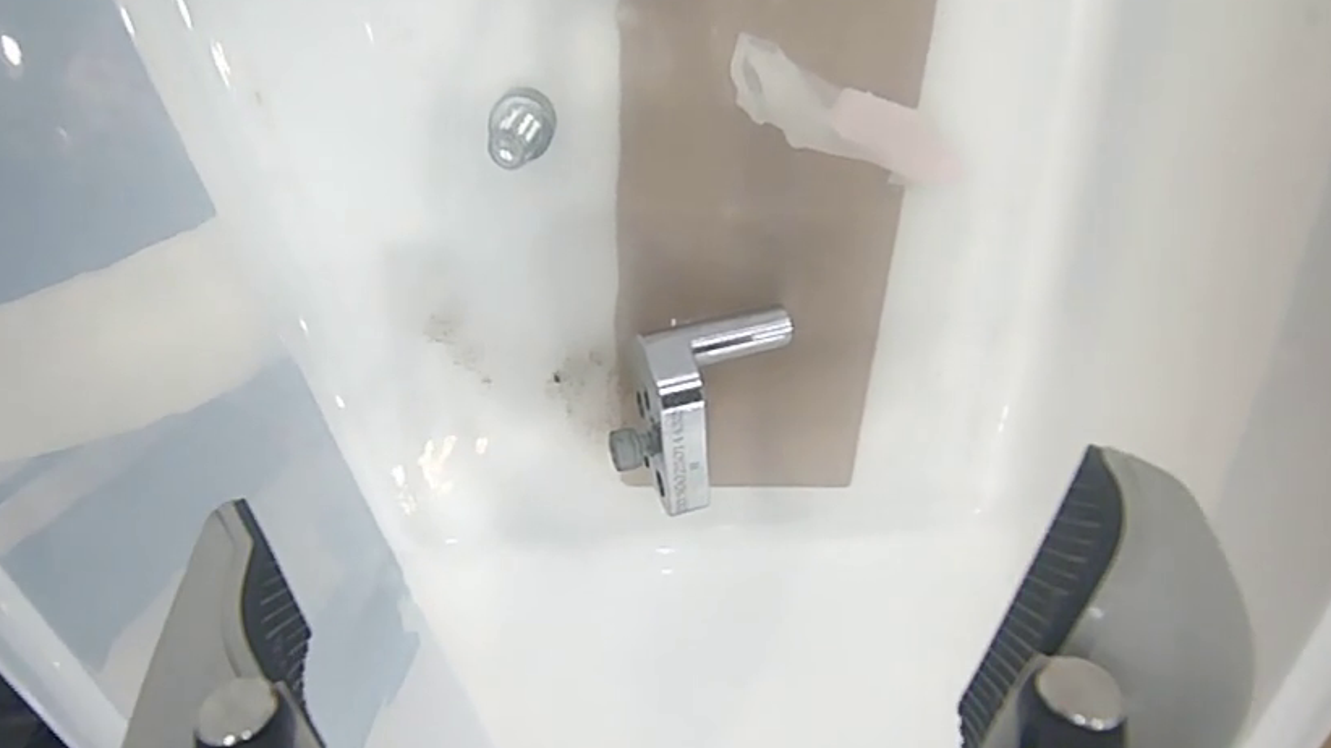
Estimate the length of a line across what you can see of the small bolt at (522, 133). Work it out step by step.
True span: about 1.5 cm
Endpoints: (522, 88), (522, 167)
Apparent span = 167 - 88 = 79 px
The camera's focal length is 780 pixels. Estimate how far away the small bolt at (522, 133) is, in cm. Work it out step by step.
Distance = focal length * true span / apparent span = 780 * 1.5 / 79 = 14.8 cm
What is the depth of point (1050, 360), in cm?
19.1
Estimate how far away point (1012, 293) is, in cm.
18.1
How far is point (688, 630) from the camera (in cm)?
24.9
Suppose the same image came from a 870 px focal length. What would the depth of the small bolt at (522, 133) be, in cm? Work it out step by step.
Distance = focal length * true span / apparent span = 870 * 1.5 / 79 = 16.5 cm
